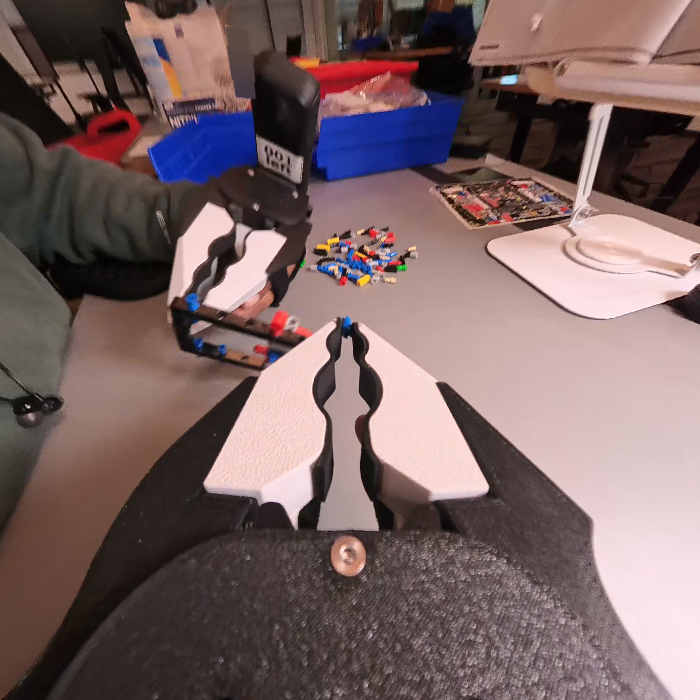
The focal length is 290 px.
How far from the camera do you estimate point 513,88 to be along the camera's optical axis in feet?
5.280

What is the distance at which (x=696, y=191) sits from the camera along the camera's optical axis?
2.017 metres

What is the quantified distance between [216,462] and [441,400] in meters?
0.062

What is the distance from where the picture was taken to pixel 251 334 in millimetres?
173

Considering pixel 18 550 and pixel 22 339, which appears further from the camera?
pixel 22 339

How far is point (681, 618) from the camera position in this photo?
0.135 m

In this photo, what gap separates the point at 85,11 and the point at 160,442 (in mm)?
6320

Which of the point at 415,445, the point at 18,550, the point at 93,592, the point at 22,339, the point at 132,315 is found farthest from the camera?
the point at 132,315

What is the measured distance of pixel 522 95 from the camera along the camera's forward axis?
1737 mm

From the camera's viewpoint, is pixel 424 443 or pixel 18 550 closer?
pixel 424 443

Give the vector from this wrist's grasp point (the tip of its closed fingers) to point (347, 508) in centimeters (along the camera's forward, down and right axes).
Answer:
(2.3, 10.9, -0.1)

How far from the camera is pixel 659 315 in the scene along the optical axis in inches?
10.77

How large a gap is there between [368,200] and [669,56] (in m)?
0.358

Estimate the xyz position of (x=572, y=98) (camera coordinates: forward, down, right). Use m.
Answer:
(0.289, -0.248, 0.220)

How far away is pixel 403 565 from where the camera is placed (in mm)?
48

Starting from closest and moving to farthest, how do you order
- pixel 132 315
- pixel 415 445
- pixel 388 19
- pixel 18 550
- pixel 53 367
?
pixel 415 445, pixel 18 550, pixel 53 367, pixel 132 315, pixel 388 19

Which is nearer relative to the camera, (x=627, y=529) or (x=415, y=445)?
(x=415, y=445)

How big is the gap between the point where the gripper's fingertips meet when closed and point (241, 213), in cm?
15.4

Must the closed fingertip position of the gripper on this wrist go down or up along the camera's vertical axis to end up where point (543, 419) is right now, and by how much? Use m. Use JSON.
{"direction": "down", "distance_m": 0.063}

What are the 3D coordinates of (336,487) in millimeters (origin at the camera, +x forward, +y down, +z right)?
(185, 86, -8)

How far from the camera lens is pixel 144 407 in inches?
9.25

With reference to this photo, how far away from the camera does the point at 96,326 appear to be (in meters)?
0.310

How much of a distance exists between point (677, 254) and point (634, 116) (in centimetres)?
152.7

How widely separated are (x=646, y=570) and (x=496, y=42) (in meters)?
0.531

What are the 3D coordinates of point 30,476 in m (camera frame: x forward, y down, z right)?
(0.200, 0.086, -0.217)

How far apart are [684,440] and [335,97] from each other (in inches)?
34.06

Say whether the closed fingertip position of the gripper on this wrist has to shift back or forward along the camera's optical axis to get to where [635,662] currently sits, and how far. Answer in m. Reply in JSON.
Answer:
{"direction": "back", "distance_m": 0.110}
